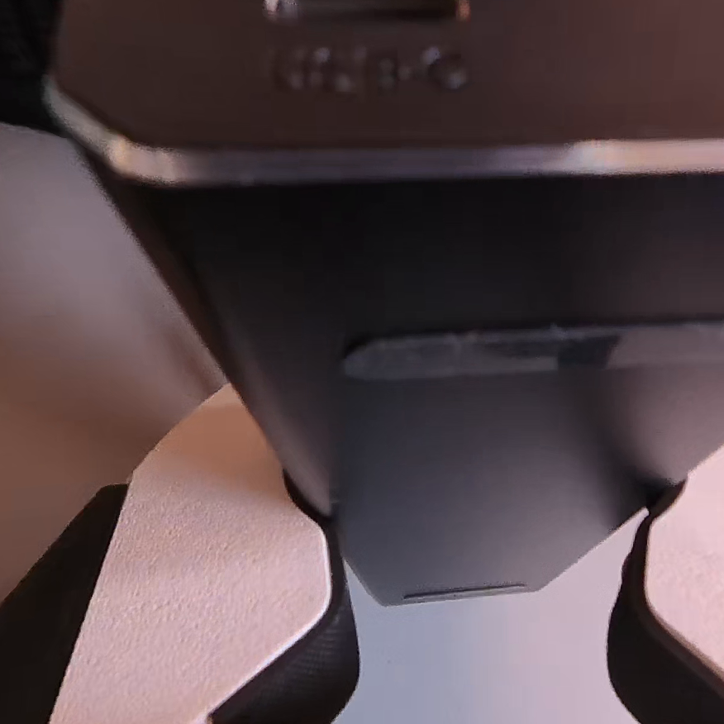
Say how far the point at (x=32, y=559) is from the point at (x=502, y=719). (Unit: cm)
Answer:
roughly 14.7 cm
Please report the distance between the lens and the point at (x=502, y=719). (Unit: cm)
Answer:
roughly 18.1 cm
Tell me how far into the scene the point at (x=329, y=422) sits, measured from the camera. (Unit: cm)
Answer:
roughly 5.8 cm
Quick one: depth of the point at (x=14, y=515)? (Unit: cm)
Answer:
roughly 22.8 cm
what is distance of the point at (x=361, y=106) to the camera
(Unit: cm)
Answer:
roughly 2.8 cm
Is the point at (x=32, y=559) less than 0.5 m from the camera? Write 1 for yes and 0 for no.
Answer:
1
